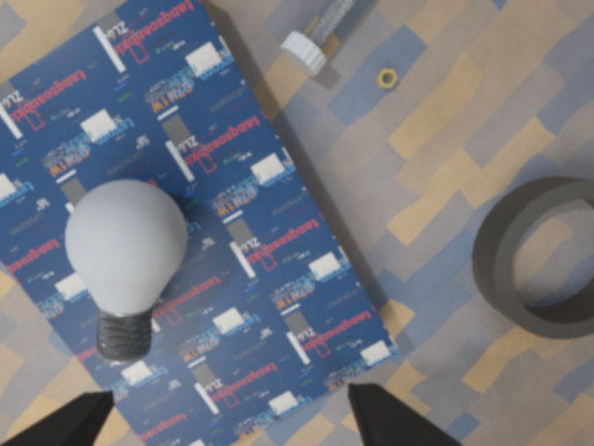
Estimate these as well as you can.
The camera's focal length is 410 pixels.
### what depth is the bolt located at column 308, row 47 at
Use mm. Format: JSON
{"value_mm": 208}

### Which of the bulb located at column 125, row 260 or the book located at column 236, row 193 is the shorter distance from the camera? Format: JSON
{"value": "bulb"}

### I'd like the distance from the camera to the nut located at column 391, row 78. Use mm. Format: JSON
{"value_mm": 238}

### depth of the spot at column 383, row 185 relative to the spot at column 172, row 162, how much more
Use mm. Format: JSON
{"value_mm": 50}

